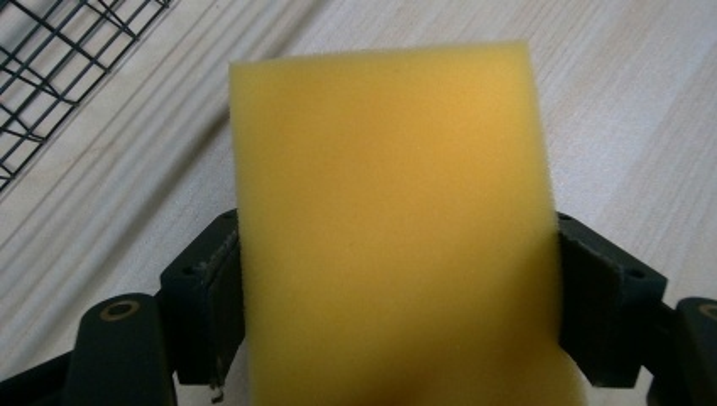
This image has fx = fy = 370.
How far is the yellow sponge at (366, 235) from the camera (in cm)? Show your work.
Actual size ≈ 7.0 cm
Endpoints: (242, 244), (554, 223)
Apparent size = √((554 − 242)² + (244 − 223)²) = 313 px
Depth = focal length × actual size ÷ apparent size = 370 × 7.0 ÷ 313 = 8.3 cm
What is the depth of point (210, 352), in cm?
6.6
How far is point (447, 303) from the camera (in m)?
0.08
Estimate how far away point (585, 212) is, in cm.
11.4
